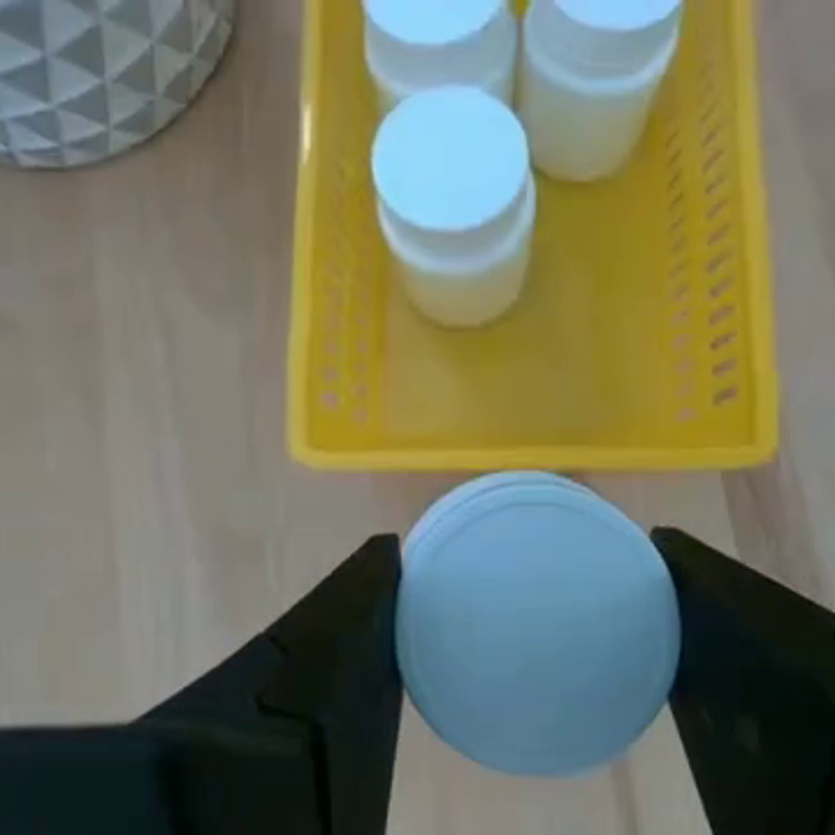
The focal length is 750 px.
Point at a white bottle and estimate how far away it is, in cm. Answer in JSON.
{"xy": [599, 42], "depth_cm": 17.1}
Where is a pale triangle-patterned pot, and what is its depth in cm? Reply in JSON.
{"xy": [42, 82], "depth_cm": 20.6}
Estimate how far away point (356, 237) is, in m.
0.208
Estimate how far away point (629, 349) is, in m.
0.231
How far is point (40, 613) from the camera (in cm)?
23.0
